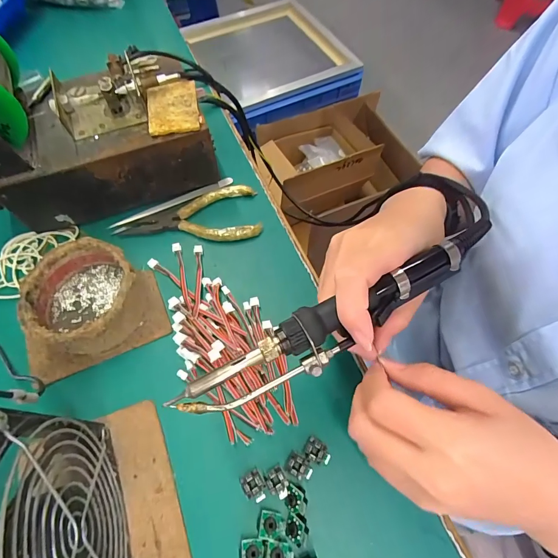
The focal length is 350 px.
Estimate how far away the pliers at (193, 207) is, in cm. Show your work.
Edge pixels: (113, 232), (262, 226)
Real size across the line of sight ~ 14.3 cm
Size in the image = sqrt((262 - 113)**2 + (232 - 226)**2) = 149 px
Distance = focal length * real size / size in the image = 350 * 14.3 / 149 = 33.6 cm
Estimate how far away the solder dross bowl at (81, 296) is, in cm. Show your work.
Edge pixels: (18, 303), (144, 303)
Real size across the line of sight ~ 10.1 cm
Size in the image = 144 - 18 = 126 px
Distance = focal length * real size / size in the image = 350 * 10.1 / 126 = 28.1 cm
